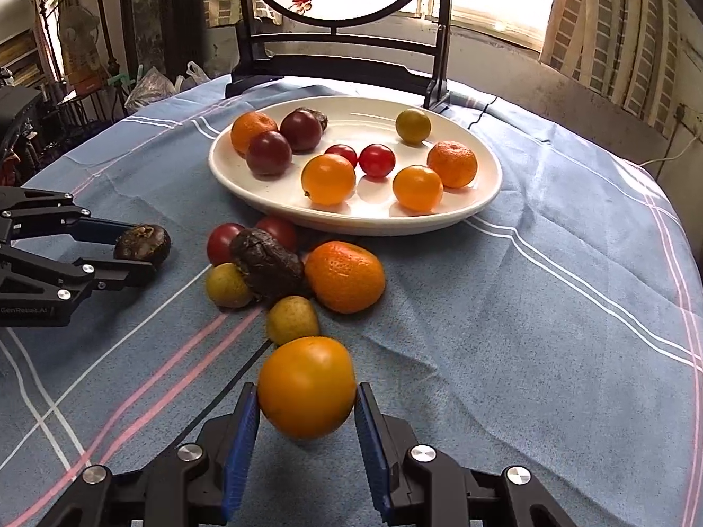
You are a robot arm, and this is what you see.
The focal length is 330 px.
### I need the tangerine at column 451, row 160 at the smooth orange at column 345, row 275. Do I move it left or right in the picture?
left

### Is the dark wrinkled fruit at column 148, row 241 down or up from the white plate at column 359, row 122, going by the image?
down

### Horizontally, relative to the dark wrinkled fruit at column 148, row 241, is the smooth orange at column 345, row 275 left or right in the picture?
right

